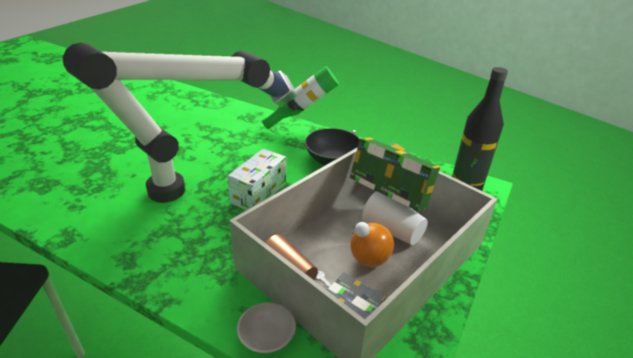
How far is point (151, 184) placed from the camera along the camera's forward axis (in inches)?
38.56

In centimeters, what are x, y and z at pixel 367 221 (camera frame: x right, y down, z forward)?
(10.4, 8.6, 90.6)

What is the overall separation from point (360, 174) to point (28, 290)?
1096 mm

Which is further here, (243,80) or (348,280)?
(243,80)

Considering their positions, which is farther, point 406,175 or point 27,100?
point 27,100

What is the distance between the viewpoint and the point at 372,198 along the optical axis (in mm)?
896

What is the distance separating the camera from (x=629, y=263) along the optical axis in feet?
7.083

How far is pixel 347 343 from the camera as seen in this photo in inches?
25.83

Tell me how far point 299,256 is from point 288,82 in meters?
0.504

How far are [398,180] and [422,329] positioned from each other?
0.275 m

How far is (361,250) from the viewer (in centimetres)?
80.4

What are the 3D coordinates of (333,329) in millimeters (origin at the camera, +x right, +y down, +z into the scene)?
(25, 226, 668)

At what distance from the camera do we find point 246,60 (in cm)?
94.0

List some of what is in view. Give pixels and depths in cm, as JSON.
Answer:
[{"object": "bowl", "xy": [330, 144], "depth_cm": 118.3}, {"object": "box", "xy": [257, 179], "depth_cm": 93.8}, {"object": "cup", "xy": [395, 218], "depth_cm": 86.7}]

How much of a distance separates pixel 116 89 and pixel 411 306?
637mm

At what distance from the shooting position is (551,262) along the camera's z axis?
2.148m

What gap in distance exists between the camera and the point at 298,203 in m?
0.885
